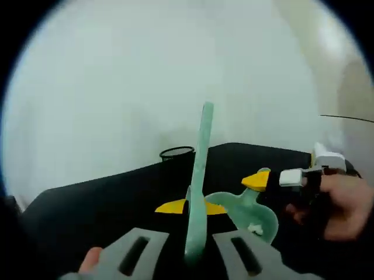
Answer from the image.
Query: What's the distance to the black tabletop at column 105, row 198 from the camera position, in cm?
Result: That's 26.6 cm.
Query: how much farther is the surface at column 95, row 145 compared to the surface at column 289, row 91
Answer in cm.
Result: Roughly 7.5 cm farther from the camera.
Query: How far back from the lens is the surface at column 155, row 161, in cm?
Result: 55.9 cm from the camera.
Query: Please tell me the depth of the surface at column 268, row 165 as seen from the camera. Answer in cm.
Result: Around 32.9 cm.
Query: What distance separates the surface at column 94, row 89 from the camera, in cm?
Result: 37.4 cm from the camera.
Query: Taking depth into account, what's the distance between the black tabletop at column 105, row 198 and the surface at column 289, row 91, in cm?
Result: I'd say 73.6 cm.
